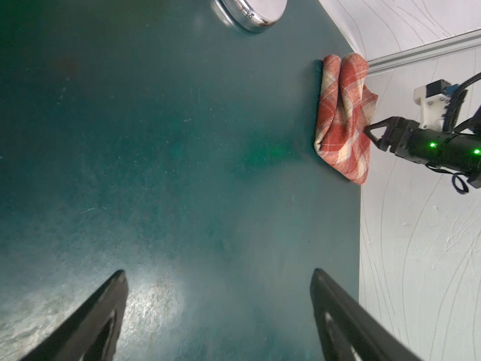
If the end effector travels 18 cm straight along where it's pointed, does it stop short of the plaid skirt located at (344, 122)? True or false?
true
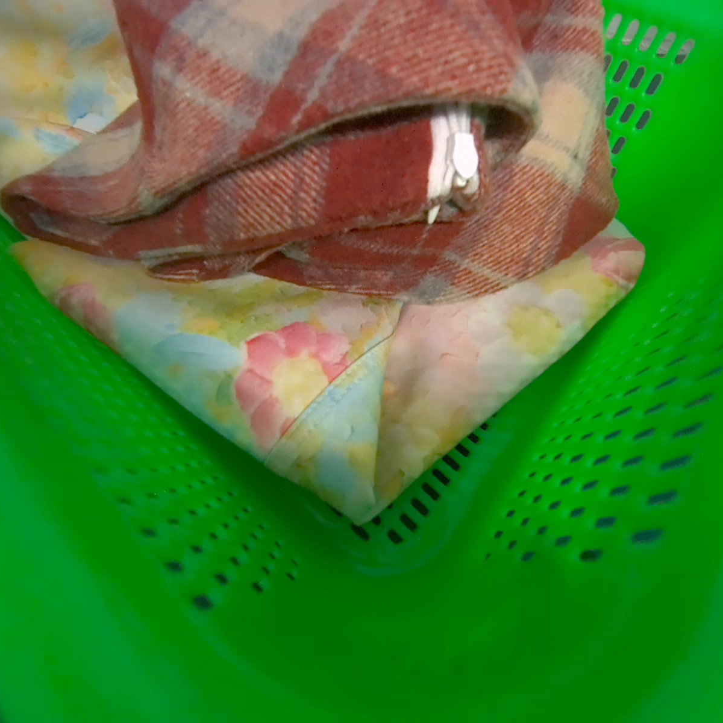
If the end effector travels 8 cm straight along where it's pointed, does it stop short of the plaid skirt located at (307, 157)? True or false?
false
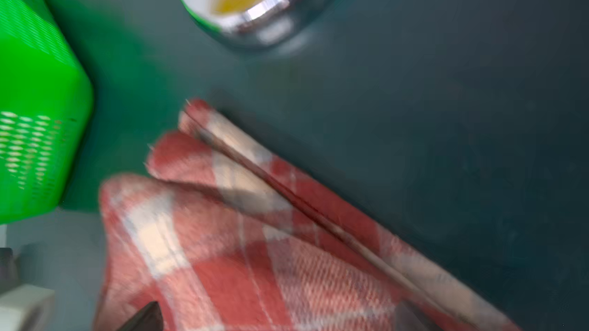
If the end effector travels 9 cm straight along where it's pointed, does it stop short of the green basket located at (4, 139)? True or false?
true
